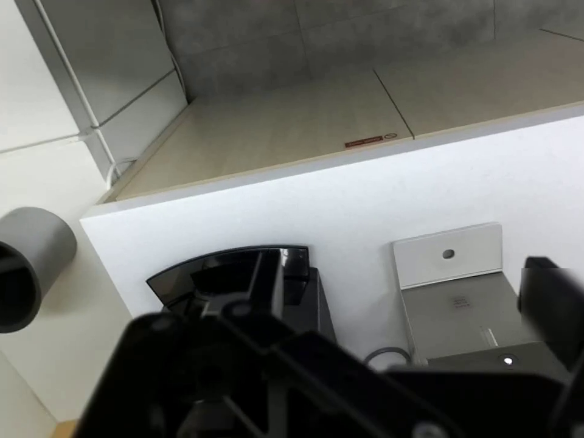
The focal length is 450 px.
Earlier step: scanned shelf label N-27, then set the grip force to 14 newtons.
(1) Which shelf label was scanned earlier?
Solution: N-27
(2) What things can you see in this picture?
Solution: White surface, grey cylinder, glossy black object, grey metal bracket, wood-look panels, cables, black gripper
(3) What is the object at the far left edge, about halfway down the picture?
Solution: It is a grey cylinder with a dark opening, like a short tube or cup.
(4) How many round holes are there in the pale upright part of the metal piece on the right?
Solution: There is one round hole in it.
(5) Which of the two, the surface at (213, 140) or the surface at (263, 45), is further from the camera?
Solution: the surface at (263, 45)
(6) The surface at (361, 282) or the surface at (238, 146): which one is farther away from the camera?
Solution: the surface at (238, 146)
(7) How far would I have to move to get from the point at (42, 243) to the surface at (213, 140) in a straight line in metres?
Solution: 0.369 metres
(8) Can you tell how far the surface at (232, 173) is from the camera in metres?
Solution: 0.749 metres
